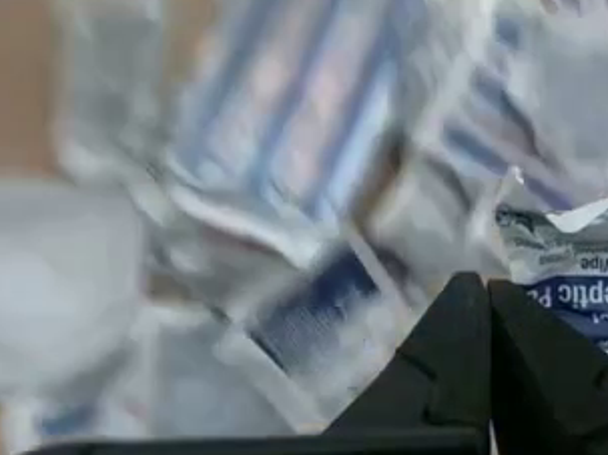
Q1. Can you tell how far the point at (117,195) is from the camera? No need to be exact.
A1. around 0.19m

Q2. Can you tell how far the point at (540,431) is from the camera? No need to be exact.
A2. around 0.07m

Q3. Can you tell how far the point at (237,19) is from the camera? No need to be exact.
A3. around 0.20m

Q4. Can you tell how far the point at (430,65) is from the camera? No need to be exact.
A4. around 0.18m

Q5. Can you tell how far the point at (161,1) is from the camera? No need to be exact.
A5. around 0.20m

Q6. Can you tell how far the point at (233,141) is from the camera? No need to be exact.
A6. around 0.18m

